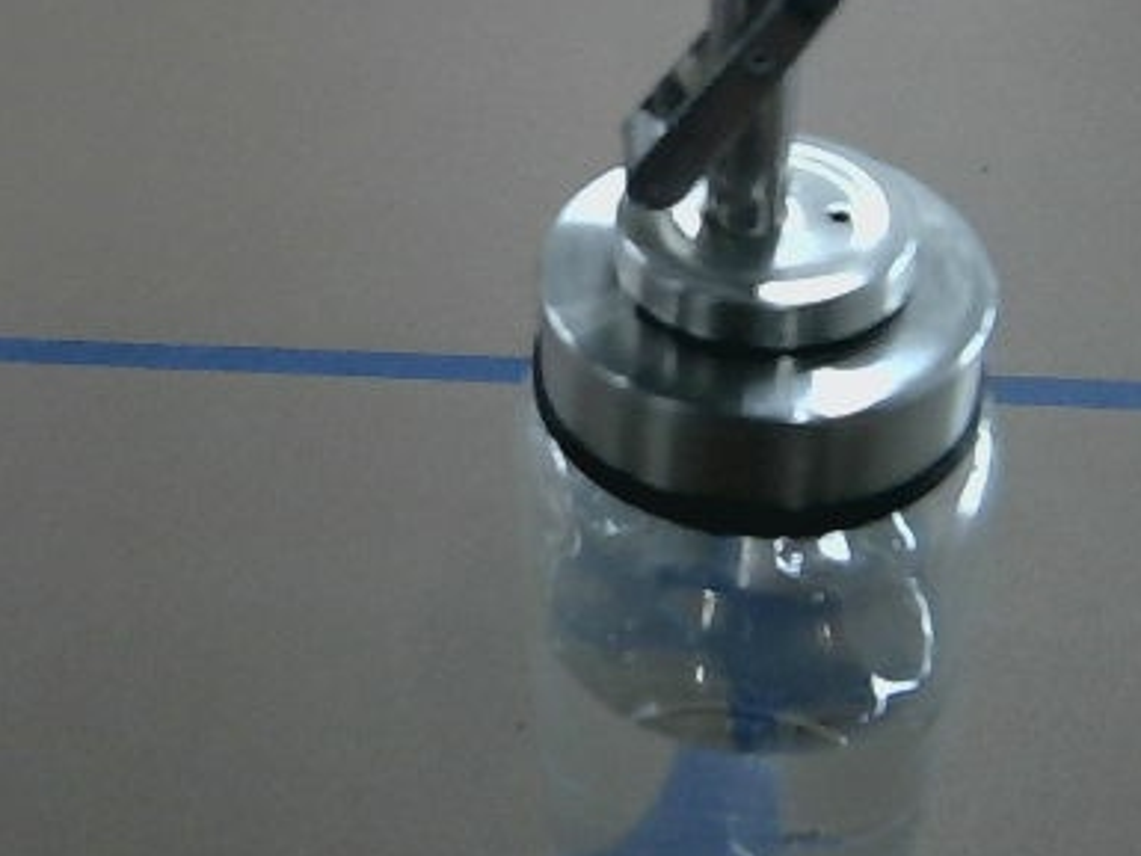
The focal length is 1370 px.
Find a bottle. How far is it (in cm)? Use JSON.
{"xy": [760, 433], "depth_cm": 13.8}
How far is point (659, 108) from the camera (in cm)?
14.5
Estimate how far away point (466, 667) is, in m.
0.308
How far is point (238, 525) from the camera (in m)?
0.343
